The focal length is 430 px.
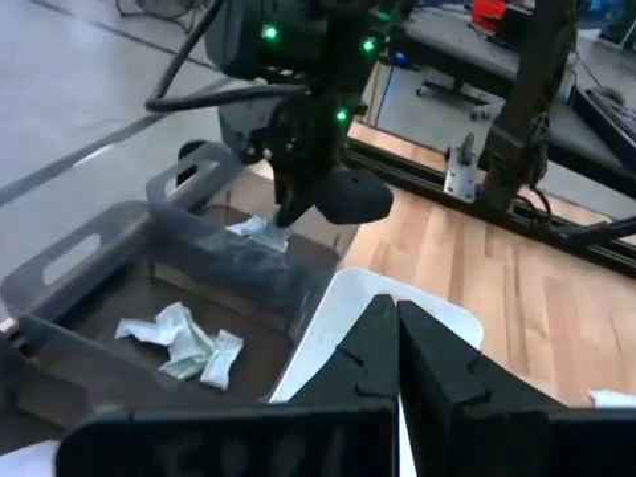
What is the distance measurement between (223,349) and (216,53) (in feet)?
0.77

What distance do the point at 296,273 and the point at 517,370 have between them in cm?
26.0

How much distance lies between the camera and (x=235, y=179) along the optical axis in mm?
564

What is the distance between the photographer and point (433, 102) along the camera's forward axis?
134.84 inches

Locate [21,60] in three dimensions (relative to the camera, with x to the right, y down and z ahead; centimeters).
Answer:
(-165.4, -100.2, 258.1)

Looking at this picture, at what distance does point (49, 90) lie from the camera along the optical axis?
2.40m

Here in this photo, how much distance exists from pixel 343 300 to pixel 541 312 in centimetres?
29.8

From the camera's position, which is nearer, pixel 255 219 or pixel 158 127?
pixel 255 219

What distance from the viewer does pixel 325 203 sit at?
0.34 metres

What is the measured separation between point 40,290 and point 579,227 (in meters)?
0.69

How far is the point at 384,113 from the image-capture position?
3.03m

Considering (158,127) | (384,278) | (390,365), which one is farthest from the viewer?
(158,127)

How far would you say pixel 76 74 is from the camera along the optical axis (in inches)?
102.51

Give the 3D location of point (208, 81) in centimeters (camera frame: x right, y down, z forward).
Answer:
(-72.5, -105.4, 296.8)

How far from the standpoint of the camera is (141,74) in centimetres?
278.1

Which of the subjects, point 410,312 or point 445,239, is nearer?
point 410,312

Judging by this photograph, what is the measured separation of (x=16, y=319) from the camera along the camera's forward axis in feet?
0.95

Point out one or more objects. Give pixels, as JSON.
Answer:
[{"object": "packet", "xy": [259, 232]}]
